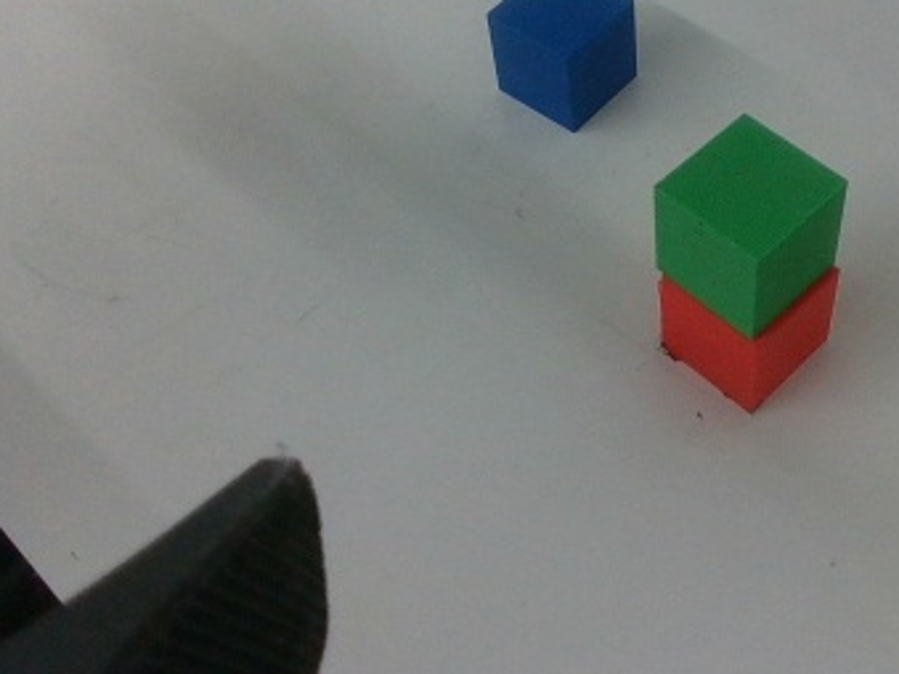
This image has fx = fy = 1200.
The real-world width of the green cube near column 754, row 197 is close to 68 mm.
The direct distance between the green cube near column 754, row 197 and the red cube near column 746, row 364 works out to 75 mm.
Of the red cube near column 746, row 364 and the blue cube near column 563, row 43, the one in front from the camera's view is the red cube.
